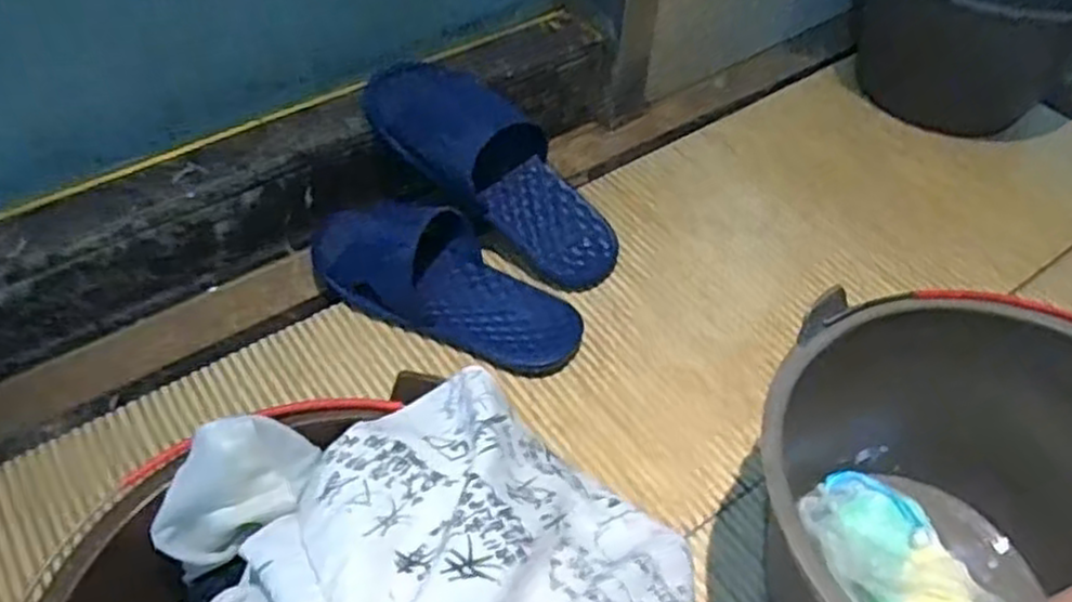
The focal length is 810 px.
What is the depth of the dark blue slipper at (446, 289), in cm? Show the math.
Opposite edges: (320, 228), (583, 332)
True size across the view ≈ 25.0 cm
Size in pixels = √((583 - 320)² + (332 - 228)²) = 283 px
Depth = focal length × true size / size in pixels = 810 × 25.0 / 283 = 71.6 cm
